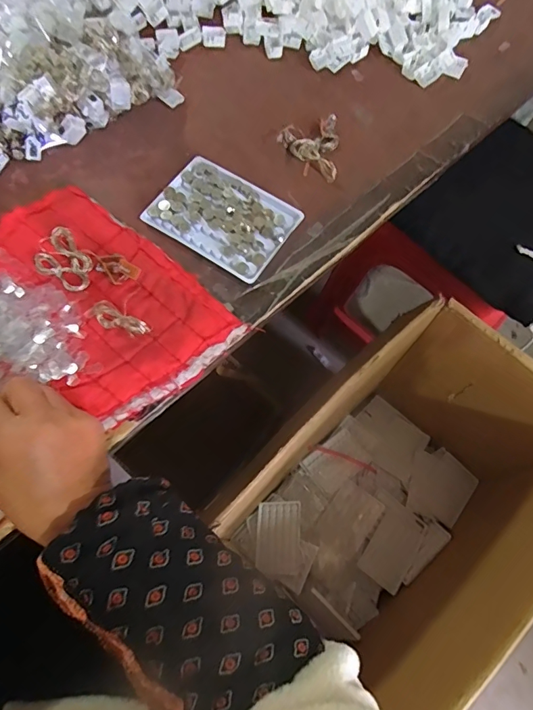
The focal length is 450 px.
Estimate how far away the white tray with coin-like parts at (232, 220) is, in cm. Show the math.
Edges: (168, 184), (279, 249)
Physical size: about 12.5 cm
Apparent size = sqrt((279 - 168)^2 + (249 - 184)^2) = 129 px
Depth = focal length * physical size / apparent size = 450 * 12.5 / 129 = 43.6 cm
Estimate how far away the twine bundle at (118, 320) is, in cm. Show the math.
Edges: (92, 306), (144, 335)
Physical size: about 5.0 cm
Apparent size = sqrt((144 - 92)^2 + (335 - 306)^2) = 60 px
Depth = focal length * physical size / apparent size = 450 * 5.0 / 60 = 37.5 cm
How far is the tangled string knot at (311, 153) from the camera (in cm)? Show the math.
Edges: (330, 114), (329, 183)
Physical size: about 7.2 cm
Apparent size = sqrt((330 - 329)^2 + (183 - 114)^2) = 69 px
Depth = focal length * physical size / apparent size = 450 * 7.2 / 69 = 47.0 cm
